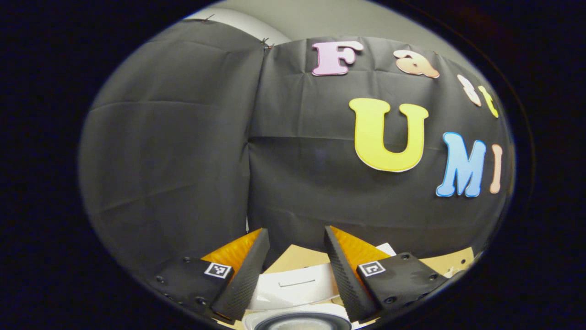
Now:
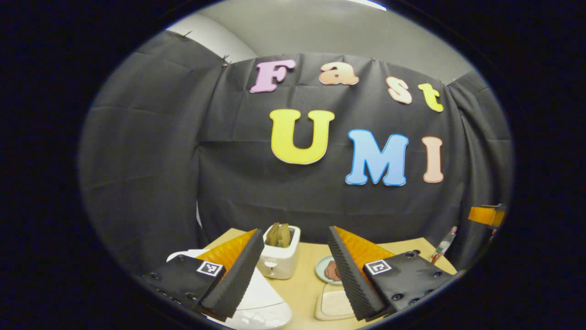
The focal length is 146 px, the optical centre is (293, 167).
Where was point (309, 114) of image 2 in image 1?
[401, 108]
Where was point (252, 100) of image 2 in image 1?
[317, 85]
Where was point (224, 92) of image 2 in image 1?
[276, 76]
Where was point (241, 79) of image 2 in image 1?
[296, 60]
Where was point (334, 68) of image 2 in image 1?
[408, 56]
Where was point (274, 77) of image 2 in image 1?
[340, 58]
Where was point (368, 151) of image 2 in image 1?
[459, 159]
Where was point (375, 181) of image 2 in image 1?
[459, 192]
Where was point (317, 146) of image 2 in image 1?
[412, 150]
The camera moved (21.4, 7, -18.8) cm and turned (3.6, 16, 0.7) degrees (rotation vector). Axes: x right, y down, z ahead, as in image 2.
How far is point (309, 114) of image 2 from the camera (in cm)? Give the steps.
Match in image 1: (401, 108)
Lens distortion: too large to triangulate
Depth by eye ≈ 76.6 cm
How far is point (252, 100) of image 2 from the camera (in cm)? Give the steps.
Match in image 1: (317, 85)
Lens distortion: too large to triangulate
Depth by eye ≈ 83.5 cm
